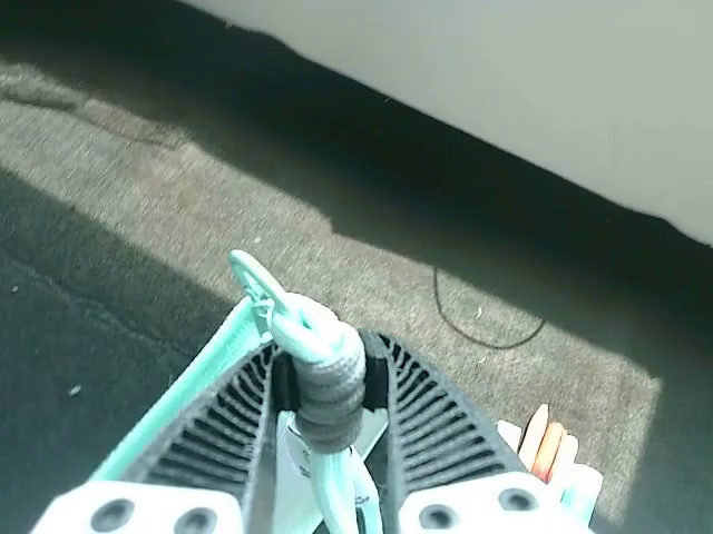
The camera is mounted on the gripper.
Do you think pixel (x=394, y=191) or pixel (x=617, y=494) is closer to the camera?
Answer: pixel (x=617, y=494)
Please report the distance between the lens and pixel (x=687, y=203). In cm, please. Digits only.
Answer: 41.2
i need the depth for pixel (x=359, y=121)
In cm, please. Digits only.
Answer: 48.2
